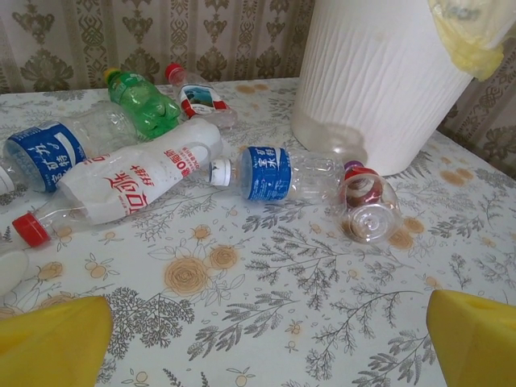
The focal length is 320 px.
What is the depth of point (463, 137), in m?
0.69
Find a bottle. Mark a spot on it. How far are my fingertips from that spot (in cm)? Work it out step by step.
Where the fingertips would meet: pixel (266, 308), depth ≈ 9.4 cm
Bottle: pixel (111, 185), depth ≈ 31.3 cm
Forward = object depth - fingertip depth = 31.3 - 9.4 = 21.9 cm
Right of the fingertips ≈ -15.1 cm
Down from the fingertips ≈ -4.3 cm
Straight-line distance = √(forward² + right² + down²) = √(21.9² + (-15.1)² + (-4.3)²) = 26.9 cm
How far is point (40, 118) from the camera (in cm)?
42.9
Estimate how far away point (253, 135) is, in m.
0.50
